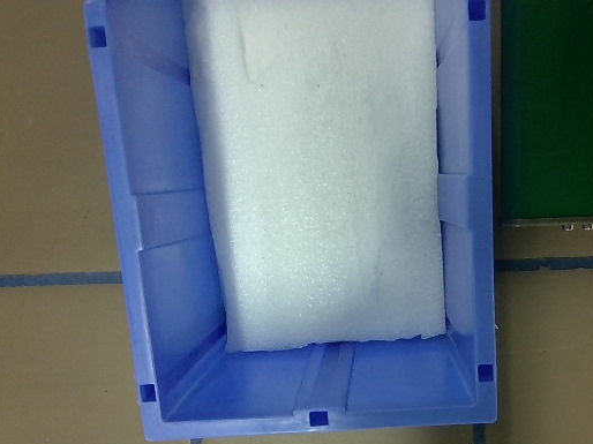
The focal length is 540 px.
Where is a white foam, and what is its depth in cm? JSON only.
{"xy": [315, 95], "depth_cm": 37.7}
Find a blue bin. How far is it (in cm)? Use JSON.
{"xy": [200, 391], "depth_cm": 35.3}
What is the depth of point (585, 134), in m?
0.346
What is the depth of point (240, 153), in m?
0.385
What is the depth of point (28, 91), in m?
0.401
